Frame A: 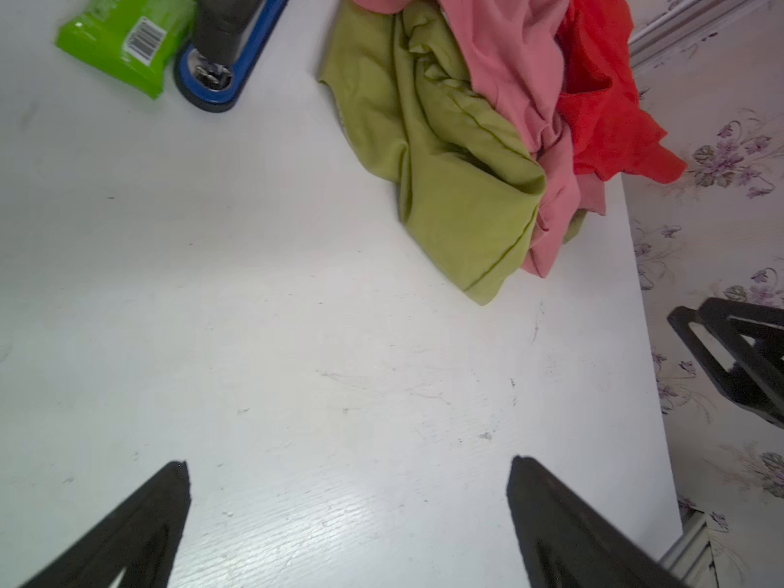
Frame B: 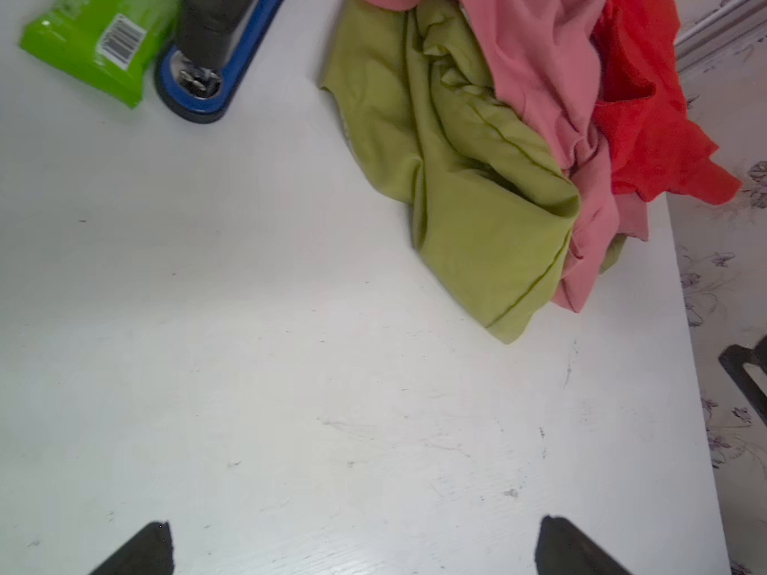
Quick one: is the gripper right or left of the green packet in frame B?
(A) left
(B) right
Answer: B
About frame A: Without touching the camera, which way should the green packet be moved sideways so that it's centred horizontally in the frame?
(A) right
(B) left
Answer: A
